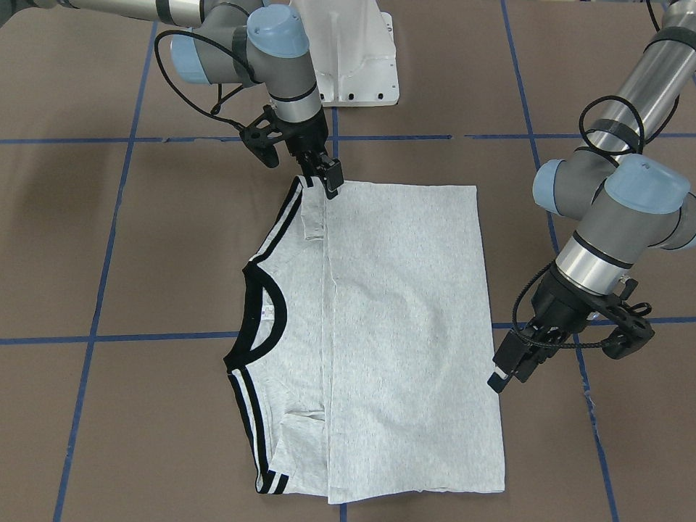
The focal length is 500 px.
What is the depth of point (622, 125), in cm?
69.1
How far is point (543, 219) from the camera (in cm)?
93.9
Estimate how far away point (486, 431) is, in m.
0.765
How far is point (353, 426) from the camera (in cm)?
76.2
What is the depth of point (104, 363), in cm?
79.5
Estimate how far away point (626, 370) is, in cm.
82.5
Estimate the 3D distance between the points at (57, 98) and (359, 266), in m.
0.716
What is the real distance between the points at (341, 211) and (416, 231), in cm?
14.3
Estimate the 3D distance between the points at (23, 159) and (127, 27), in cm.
37.3
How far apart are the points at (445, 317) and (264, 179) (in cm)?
43.1
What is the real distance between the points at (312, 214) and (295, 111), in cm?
21.2
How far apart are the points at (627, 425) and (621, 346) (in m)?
0.335
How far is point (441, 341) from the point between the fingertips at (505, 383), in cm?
15.9
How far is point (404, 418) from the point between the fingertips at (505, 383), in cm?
17.6
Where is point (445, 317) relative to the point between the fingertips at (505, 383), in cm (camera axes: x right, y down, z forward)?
-5.9, -7.2, 16.3
